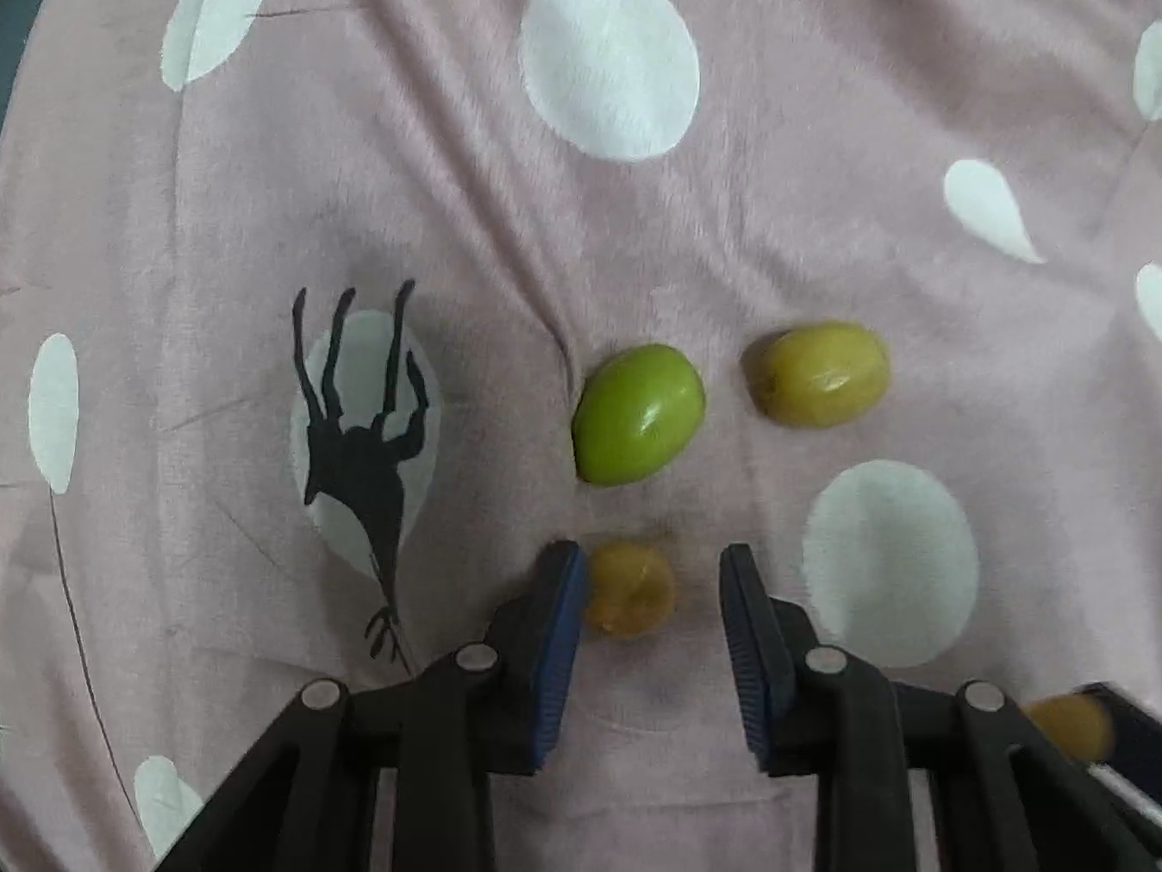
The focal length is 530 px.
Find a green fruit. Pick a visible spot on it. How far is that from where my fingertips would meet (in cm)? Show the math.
Where the fingertips would meet: at (660, 565), depth ~ 13.1 cm
Green fruit: at (642, 405), depth ~ 14.3 cm
Ahead = object depth - fingertip depth = 14.3 - 13.1 = 1.2 cm
Right of the fingertips ~ -0.5 cm
Down from the fingertips ~ -4.1 cm
Total distance = sqrt(ahead**2 + right**2 + down**2) = sqrt(1.2**2 + (-0.5)**2 + (-4.1)**2) = 4.3 cm
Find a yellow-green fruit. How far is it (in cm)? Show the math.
Pixel: (824, 374)
Edge pixels: (821, 323), (821, 427)
Apparent size = 427 - 323 = 104 px
Actual size ~ 3.2 cm
Depth = focal length * actual size / apparent size = 530 * 3.2 / 104 = 16.3 cm
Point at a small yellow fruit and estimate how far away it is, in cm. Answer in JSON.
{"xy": [633, 580], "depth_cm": 13.0}
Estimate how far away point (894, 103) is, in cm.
18.6
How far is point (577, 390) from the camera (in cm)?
14.6
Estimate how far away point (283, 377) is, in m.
0.13
